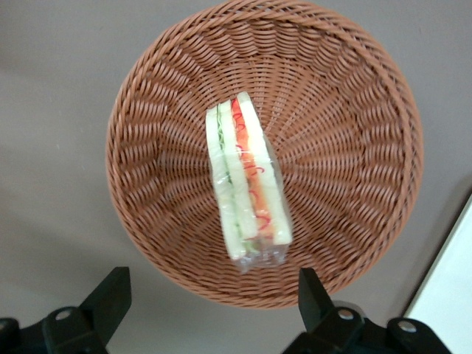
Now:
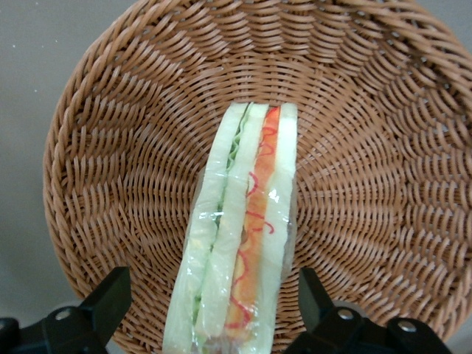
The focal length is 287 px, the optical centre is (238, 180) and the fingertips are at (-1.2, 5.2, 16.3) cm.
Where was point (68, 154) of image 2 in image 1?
[125, 193]
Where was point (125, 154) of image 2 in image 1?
[157, 178]
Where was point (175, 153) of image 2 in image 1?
[188, 160]
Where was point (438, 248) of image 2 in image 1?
[385, 176]
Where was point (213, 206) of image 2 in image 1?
[223, 174]
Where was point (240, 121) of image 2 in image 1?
[216, 118]
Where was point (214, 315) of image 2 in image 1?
[249, 227]
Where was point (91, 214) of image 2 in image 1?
[156, 226]
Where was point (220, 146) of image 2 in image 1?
[212, 139]
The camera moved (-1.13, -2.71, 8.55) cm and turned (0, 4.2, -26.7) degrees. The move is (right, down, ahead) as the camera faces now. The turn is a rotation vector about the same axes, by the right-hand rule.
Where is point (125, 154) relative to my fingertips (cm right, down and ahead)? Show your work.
Match in image 1: (157, 178)
Lens distortion: small, but the point shifts too little to triangulate reliably
Depth ≈ 22.4 cm
Right of the camera = (x - centre x) · depth / focal length = (125 - 238) · 22.4 / 287 = -8.8 cm
Down from the camera = (y - centre y) · depth / focal length = (154 - 180) · 22.4 / 287 = -2.0 cm
Offset = (right, down, depth) - fingertips = (-8.8, -2.0, 22.4) - (-1.2, 5.2, 16.3) = (-7.6, -7.2, 6.1) cm
Between the fingers? no
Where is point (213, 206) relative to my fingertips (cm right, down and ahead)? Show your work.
Match in image 1: (223, 174)
Lens distortion: small
With the camera's turn undone = (223, 174) rotated by (0, -4.2, 26.7) degrees = (207, 163)
Parallax in y = 163 - 206 = -43 px
Pixels from centre = 163 - 180 = -17 px
Depth = (focal length · move down - pixels from centre · move ahead) / parallax = (287 · (-2.71) - (-17) · 8.55) / (-43) = (-777.77 - (-145.35)) / (-43) = -632.42 / (-43) = 14.7 cm
Right of the camera = (x - centre x) · depth / focal length = (213 - 238) · 14.7 / 287 = -1.3 cm
Down from the camera = (y - centre y) · depth / focal length = (206 - 180) · 14.7 / 287 = 1.3 cm
Offset = (right, down, depth) - fingertips = (-1.3, 1.3, 14.7) - (-1.2, 5.2, 16.3) = (-0.1, -3.9, -1.6) cm
Between the fingers? no
